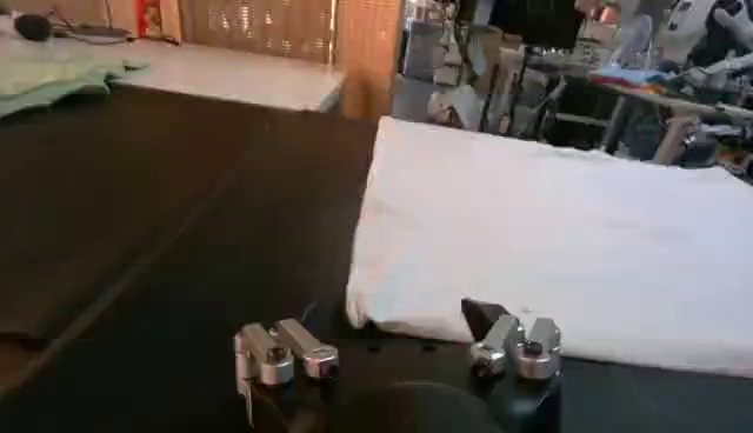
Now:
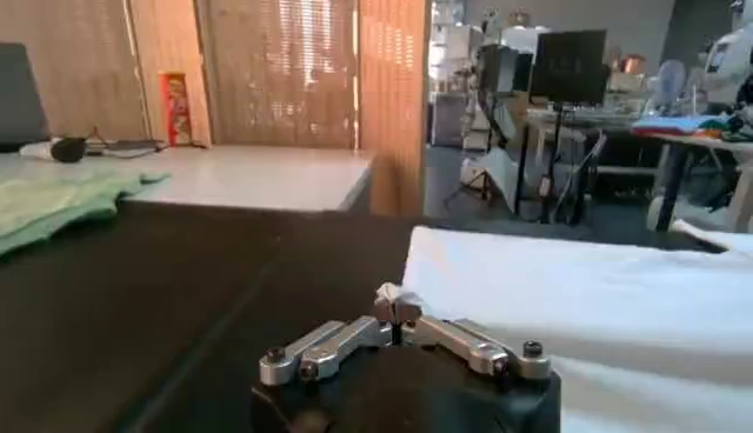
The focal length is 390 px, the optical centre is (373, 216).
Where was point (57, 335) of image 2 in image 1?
[96, 172]
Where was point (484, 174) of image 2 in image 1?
[450, 109]
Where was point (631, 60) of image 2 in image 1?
[607, 9]
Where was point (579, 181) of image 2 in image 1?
[535, 122]
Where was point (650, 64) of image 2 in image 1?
[624, 15]
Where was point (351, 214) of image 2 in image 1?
[327, 115]
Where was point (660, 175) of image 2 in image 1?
[610, 128]
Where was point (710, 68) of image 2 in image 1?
[671, 26]
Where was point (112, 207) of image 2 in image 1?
[104, 86]
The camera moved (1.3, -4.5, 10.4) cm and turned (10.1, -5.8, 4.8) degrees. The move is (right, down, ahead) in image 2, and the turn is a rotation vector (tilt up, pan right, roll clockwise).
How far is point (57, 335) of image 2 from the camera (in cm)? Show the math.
Same point in image 1: (96, 172)
Lens distortion: small
Without the rotation = (96, 172) rotated by (-10.1, 5.8, -4.8) degrees = (152, 262)
Parallax in x = 152 - 57 = 95 px
Pixels from centre = 152 - 373 = -221 px
Depth = (focal length × move right - pixels from centre × move ahead) / parallax = (390 × 1.3 - (-221) × 10.4) / 95 = (507 - (-2298.4)) / 95 = 2805.4 / 95 = 29.5 cm
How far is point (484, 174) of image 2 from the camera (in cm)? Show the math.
Same point in image 1: (450, 109)
Lens distortion: small
Without the rotation = (450, 109) rotated by (-10.1, 5.8, -4.8) degrees = (482, 171)
Parallax in y = 171 - 174 = -3 px, too small to triangulate
Depth by eye ≈ 345.7 cm
